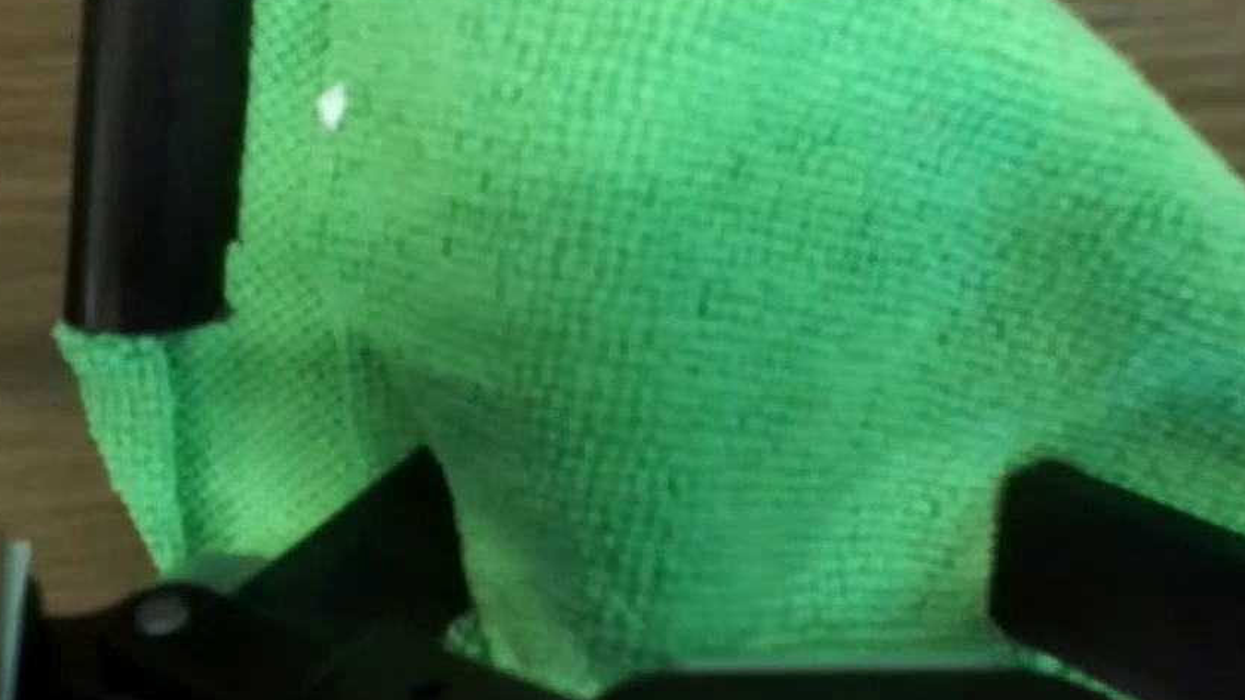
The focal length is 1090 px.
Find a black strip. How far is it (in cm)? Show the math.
Position in the image: (159, 122)
Edge pixels: (74, 114), (244, 125)
Size in pixels = √((244 − 74)² + (125 − 114)²) = 170 px
Real size ≈ 1.9 cm
Distance from the camera = focal length × real size ÷ size in pixels = 1090 × 1.9 ÷ 170 = 12.2 cm
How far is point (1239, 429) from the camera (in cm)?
12.6
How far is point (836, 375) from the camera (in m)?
0.133
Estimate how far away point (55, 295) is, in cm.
13.9
